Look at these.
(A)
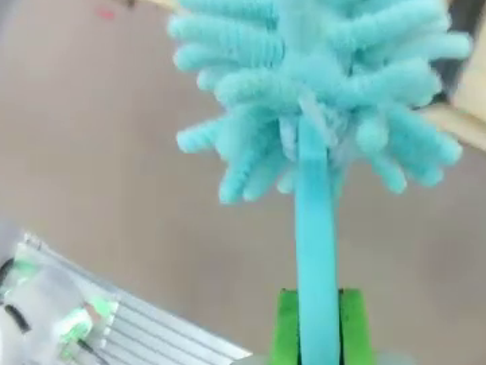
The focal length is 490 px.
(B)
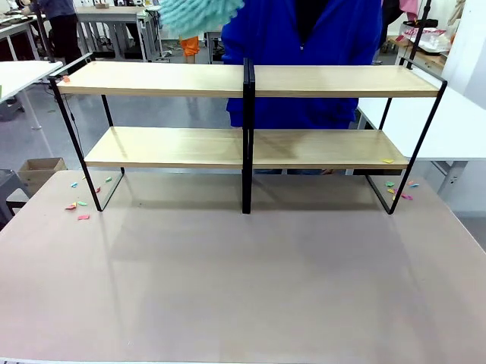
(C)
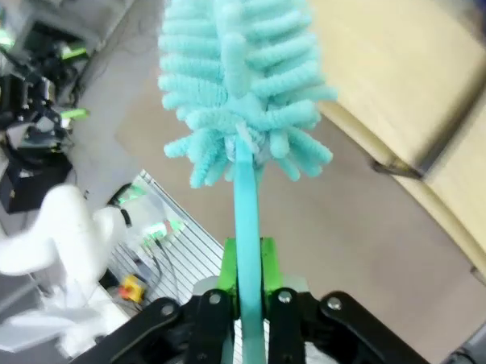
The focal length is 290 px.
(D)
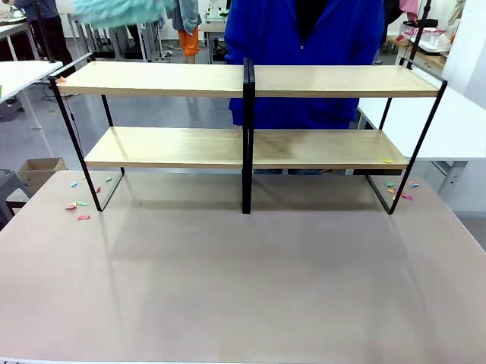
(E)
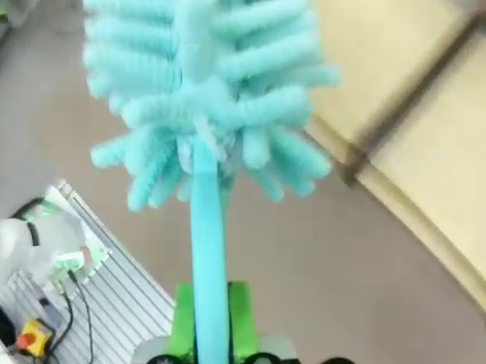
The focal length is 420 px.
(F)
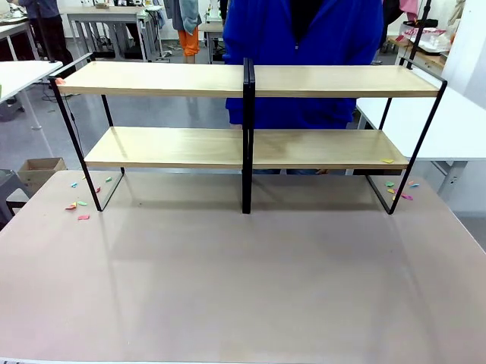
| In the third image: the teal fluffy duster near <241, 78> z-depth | 11.2 centimeters |
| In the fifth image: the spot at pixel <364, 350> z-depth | 70.0 centimeters |
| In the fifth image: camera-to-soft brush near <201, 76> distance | 11.4 centimeters |
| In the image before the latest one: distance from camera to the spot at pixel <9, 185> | 192.4 centimeters |
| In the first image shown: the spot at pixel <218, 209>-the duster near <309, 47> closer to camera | the duster near <309, 47> |
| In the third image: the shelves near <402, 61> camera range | 28.3 centimeters |
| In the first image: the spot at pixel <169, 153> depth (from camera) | 69.7 centimeters |
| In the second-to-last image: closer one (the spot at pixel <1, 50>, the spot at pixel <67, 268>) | the spot at pixel <67, 268> |
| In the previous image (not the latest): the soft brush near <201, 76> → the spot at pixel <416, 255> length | 68.0 centimeters |
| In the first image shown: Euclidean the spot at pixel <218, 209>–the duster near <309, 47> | 58.2 centimeters |
